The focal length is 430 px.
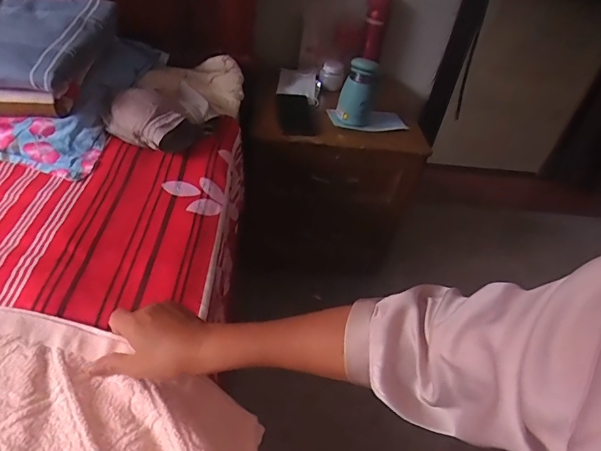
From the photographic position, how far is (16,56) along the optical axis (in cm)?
66.2

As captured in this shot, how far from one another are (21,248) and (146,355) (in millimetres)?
264

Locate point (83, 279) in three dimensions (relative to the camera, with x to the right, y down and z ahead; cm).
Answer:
(-27.4, 6.8, 54.6)

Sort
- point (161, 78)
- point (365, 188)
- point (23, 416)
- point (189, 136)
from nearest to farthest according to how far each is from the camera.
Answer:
point (23, 416) → point (189, 136) → point (161, 78) → point (365, 188)

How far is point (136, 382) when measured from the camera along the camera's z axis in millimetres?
445

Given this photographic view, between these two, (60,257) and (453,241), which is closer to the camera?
(60,257)

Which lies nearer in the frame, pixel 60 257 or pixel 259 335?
pixel 259 335

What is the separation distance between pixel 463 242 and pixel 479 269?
137mm

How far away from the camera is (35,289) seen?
514 mm

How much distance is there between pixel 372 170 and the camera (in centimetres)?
102.1

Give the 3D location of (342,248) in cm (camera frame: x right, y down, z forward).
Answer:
(11.7, 6.4, 120.5)

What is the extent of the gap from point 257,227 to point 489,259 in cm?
94.8

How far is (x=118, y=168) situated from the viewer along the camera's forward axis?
70.8cm

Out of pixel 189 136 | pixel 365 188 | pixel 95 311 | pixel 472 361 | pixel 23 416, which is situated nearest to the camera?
pixel 472 361

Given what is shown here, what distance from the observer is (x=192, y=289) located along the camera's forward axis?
0.577 metres

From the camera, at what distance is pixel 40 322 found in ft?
1.595

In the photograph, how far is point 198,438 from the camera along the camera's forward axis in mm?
421

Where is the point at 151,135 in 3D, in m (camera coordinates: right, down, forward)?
(-0.251, -0.151, 0.729)

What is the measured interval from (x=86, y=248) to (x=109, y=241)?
31 millimetres

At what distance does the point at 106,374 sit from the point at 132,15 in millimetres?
936

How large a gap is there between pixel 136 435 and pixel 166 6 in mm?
939

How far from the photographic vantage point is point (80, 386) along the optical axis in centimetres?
44.0

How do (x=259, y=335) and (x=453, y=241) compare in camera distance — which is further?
(x=453, y=241)
